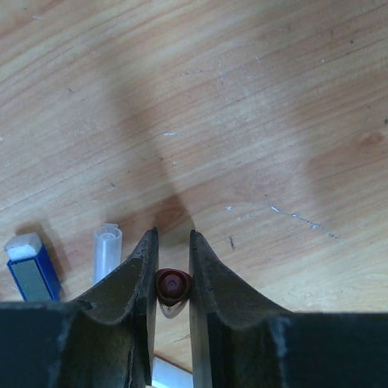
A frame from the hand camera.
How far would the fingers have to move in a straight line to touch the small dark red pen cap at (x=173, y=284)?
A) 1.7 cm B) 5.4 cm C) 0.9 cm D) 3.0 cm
D)
